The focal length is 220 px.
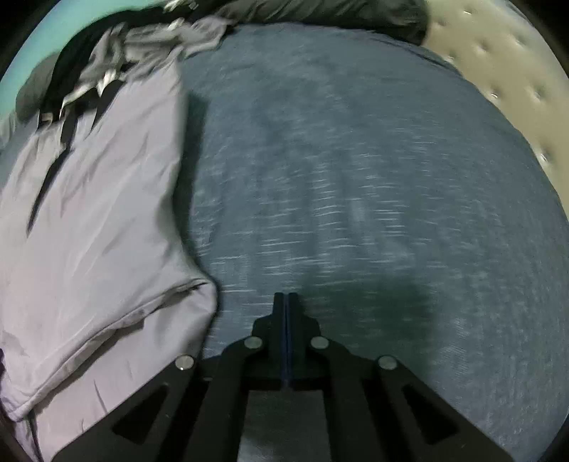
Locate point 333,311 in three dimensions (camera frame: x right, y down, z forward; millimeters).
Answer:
(28, 39, 120)

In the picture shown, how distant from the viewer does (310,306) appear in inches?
4.78

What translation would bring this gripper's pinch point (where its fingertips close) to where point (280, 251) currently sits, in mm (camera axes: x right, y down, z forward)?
(-4, -32, 7)

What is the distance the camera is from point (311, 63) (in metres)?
0.26

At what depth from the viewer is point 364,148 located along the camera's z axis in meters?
0.18

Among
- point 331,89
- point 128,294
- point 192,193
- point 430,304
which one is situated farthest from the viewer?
point 331,89

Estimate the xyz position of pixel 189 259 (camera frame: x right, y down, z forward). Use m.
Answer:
(-0.059, 0.010, 0.127)

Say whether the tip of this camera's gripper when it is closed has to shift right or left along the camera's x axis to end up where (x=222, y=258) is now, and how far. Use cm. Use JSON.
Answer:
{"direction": "left", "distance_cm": 4.0}

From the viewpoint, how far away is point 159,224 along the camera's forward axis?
119 millimetres

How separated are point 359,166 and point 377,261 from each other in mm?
83

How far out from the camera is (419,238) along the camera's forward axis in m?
0.14

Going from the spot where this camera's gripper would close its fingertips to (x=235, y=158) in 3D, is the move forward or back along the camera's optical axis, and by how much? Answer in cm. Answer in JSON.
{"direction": "forward", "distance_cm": 3.8}

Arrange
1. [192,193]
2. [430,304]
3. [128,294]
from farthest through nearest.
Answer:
[192,193] > [430,304] > [128,294]

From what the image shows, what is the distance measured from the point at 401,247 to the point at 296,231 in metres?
0.07

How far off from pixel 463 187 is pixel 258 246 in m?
0.21

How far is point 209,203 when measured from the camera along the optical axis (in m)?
0.15

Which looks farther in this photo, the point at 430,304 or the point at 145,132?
the point at 145,132

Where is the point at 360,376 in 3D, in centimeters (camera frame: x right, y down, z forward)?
(2.6, 4.5, 6.2)

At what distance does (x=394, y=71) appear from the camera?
27.1 cm

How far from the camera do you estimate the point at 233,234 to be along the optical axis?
0.14 m

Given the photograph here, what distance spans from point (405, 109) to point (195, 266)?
0.30 meters

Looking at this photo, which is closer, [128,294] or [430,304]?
[128,294]

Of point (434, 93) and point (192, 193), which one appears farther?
point (434, 93)

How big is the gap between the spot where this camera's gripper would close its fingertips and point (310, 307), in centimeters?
1.6

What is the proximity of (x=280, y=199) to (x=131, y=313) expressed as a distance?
122mm

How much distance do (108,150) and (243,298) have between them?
0.635ft

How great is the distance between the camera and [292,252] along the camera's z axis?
0.444 ft
